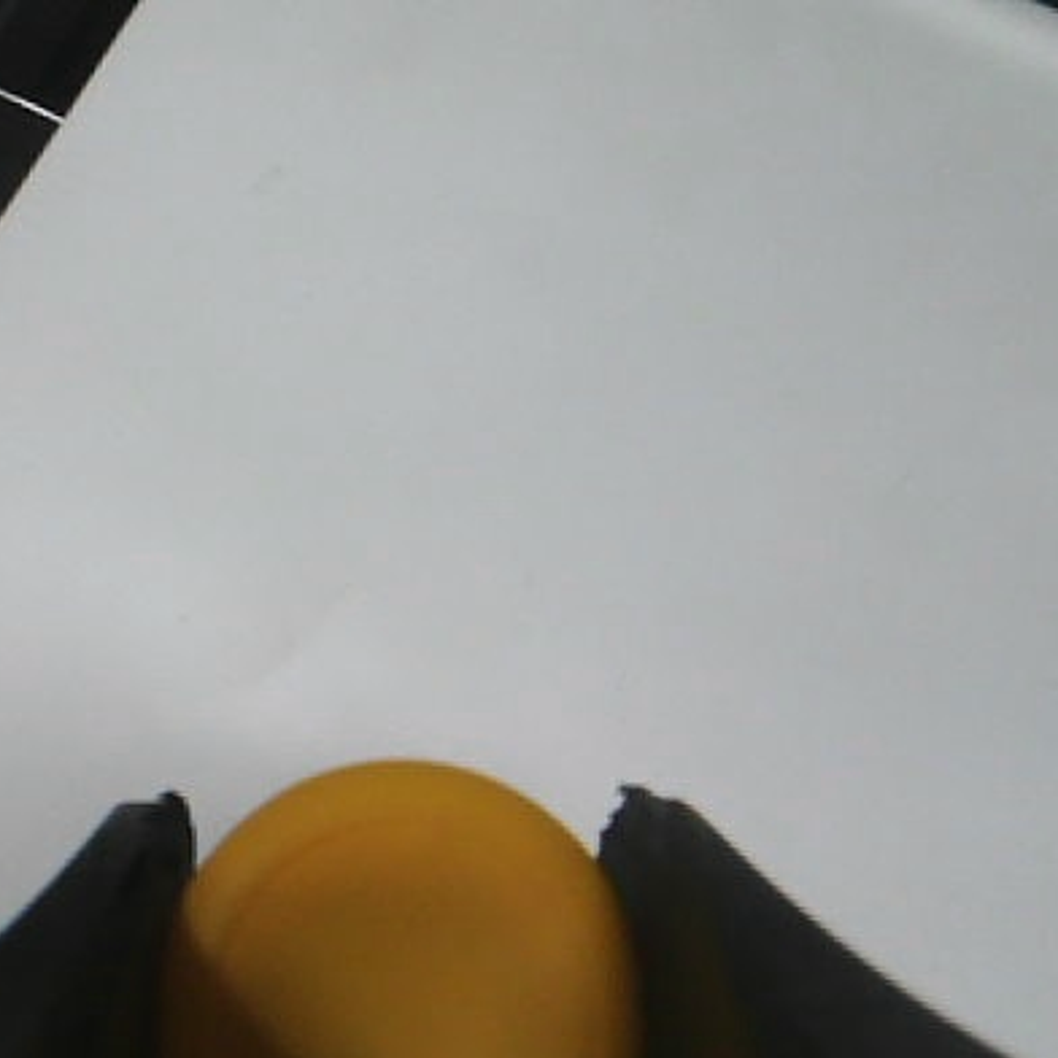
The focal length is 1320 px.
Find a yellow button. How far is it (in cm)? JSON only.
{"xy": [403, 1037], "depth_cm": 10.5}
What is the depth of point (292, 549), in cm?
19.6
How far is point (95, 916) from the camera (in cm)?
9.7
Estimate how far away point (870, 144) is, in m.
0.219
